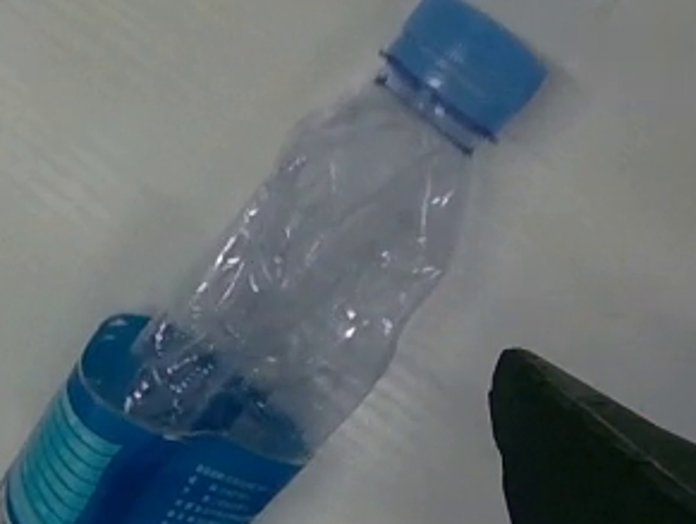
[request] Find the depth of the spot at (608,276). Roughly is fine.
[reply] 24 centimeters.
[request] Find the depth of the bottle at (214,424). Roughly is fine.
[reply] 22 centimeters.
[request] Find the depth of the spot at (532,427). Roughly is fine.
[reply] 13 centimeters.
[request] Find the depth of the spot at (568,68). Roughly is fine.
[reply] 22 centimeters.
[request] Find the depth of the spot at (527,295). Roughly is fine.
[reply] 24 centimeters.
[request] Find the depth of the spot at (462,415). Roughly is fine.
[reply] 25 centimeters.
